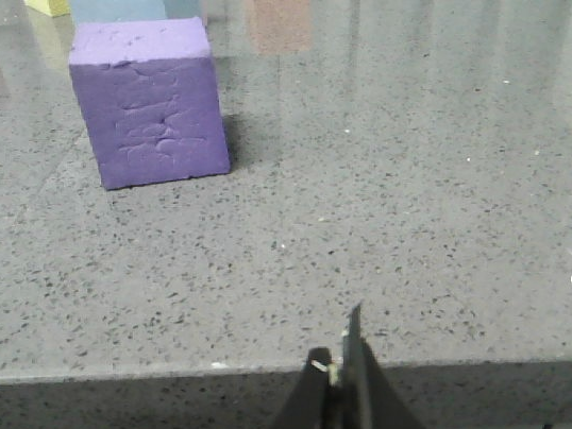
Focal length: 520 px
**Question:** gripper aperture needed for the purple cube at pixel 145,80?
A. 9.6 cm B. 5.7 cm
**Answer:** B. 5.7 cm

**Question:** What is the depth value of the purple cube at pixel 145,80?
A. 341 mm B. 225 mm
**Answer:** B. 225 mm

